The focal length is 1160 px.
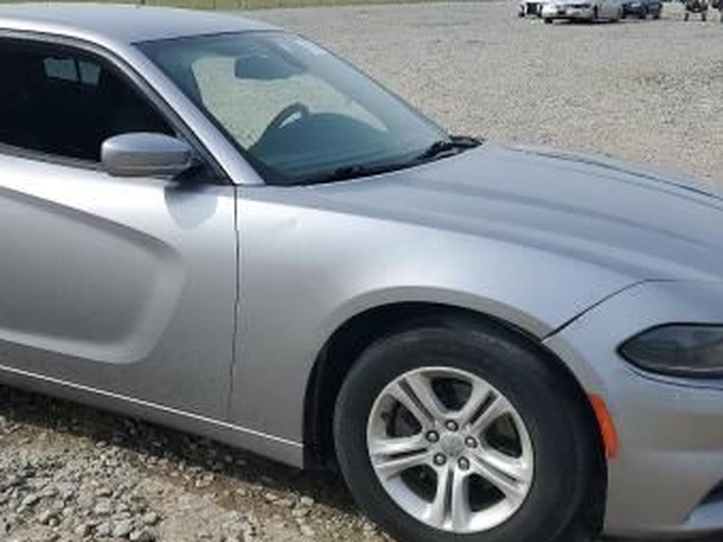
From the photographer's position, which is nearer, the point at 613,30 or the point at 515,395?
the point at 515,395

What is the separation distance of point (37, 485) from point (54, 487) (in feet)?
0.20

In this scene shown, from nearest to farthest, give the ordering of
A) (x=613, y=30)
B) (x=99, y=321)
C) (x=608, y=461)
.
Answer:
(x=608, y=461) → (x=99, y=321) → (x=613, y=30)

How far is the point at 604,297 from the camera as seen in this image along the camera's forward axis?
3.13m

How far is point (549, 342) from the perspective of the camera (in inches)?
123

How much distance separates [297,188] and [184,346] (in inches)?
24.0

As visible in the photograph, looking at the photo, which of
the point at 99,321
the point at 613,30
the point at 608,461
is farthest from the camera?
the point at 613,30

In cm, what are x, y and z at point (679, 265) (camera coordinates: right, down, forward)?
(87, -2, 330)

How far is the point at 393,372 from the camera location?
3323 millimetres

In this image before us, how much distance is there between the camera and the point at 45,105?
399 cm

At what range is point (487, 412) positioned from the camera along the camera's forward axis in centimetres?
324

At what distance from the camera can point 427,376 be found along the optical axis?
3304mm

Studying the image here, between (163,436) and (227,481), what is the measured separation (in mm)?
426

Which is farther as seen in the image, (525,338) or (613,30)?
(613,30)

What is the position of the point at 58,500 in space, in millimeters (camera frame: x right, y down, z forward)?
(-990, 751, 3727)

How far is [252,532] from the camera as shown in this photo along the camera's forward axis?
11.8ft

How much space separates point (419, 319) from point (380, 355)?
15 centimetres

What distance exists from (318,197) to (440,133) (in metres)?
1.18

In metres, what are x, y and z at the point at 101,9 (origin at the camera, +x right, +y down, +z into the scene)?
(-1.01, -1.02, 4.43)

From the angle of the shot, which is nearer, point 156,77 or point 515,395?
point 515,395

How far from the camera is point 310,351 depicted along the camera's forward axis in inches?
135

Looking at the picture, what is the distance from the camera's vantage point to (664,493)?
3139 millimetres

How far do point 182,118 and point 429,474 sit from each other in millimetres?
1366
